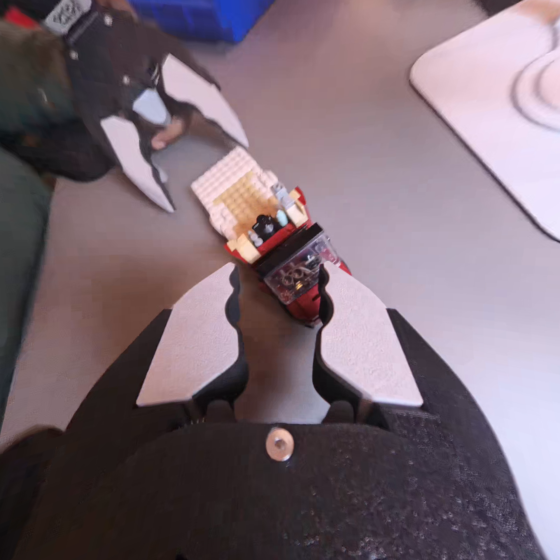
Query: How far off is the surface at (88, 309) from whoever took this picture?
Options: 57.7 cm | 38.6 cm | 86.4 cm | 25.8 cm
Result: 25.8 cm
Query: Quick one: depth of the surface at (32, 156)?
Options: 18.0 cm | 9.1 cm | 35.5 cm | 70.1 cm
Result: 35.5 cm
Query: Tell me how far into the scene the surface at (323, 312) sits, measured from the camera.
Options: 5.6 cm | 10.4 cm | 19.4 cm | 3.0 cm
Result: 10.4 cm
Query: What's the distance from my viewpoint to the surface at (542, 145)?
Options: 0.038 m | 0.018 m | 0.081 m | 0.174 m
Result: 0.174 m
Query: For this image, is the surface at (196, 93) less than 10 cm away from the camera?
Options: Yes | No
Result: No
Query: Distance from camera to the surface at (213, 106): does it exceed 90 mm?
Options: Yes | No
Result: Yes
